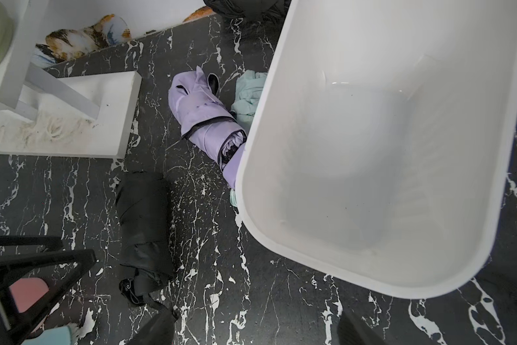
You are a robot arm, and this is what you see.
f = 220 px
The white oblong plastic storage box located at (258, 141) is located 13.3 cm from the end effector's fingertips.
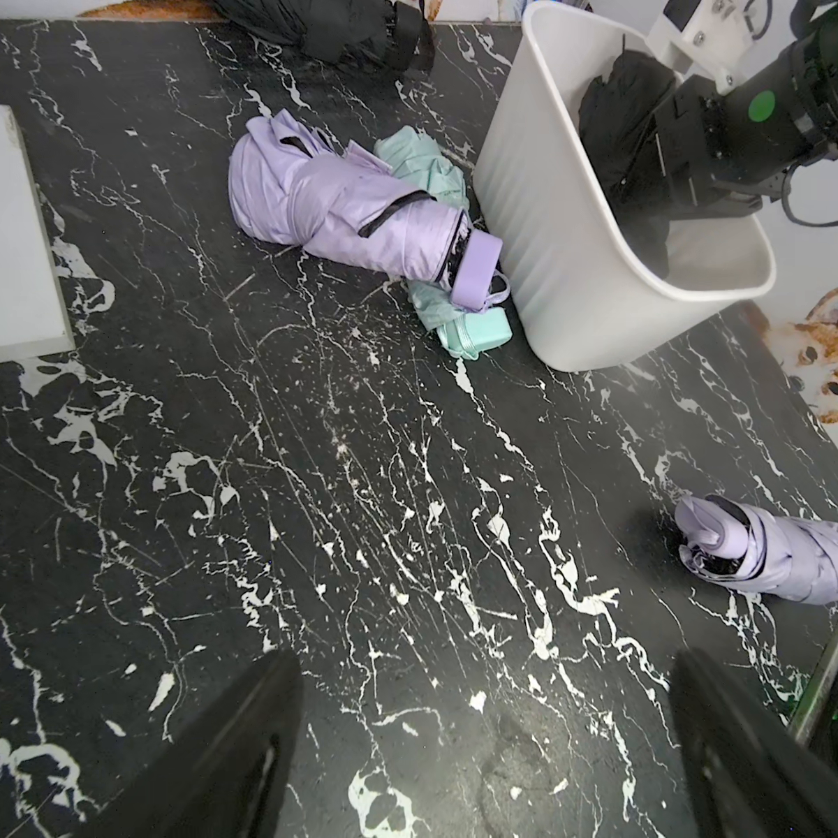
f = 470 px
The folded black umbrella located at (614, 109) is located 36.3 cm from the end effector's fingertips.
